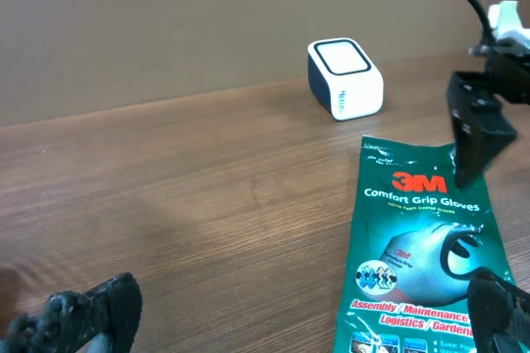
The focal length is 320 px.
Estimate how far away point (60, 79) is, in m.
0.488
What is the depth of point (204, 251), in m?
0.296
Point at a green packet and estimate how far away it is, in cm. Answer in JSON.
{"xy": [426, 238], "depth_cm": 29.3}
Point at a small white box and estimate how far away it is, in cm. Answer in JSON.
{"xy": [345, 78], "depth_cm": 46.1}
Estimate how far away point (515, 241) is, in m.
0.298
